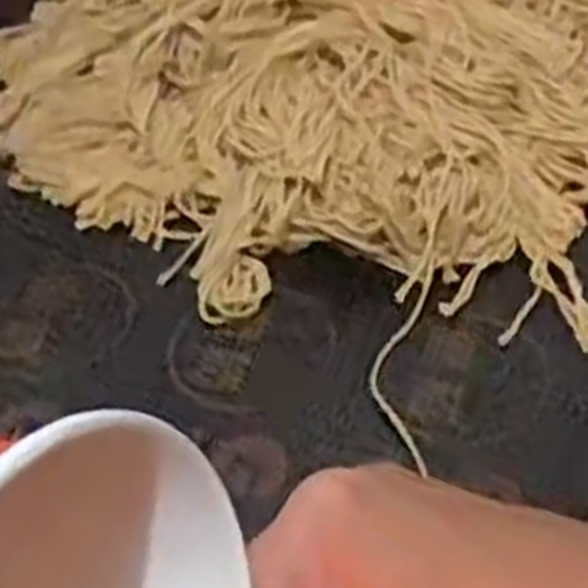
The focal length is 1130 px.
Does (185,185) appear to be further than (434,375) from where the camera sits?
Yes

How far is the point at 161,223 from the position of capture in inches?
18.74

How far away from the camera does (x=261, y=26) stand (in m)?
0.50

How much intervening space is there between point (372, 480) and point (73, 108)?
0.895 ft

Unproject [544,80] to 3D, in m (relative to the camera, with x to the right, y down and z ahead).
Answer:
(0.107, -0.092, 0.480)

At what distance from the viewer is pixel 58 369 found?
43.4 cm

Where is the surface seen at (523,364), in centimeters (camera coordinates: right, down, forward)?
(8.5, 2.6, 40.9)

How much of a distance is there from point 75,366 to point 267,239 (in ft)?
0.29

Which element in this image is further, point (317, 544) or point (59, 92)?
point (59, 92)

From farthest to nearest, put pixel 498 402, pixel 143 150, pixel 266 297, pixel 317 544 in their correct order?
1. pixel 143 150
2. pixel 266 297
3. pixel 498 402
4. pixel 317 544

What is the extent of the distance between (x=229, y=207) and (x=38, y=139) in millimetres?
97

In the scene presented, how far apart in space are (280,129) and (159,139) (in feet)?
0.20

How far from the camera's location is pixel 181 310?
1.457 ft

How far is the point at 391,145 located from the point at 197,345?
0.11m

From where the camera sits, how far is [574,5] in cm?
50.3

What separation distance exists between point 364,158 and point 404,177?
0.055 feet

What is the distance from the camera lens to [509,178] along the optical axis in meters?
0.45

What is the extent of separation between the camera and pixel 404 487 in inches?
11.38

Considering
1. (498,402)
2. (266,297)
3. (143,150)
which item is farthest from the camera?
(143,150)

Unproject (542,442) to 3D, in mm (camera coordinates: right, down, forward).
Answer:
(87, 52, 384)

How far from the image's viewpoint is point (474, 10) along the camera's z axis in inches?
19.17

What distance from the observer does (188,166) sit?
1.565 ft

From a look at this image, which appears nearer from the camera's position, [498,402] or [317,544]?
[317,544]
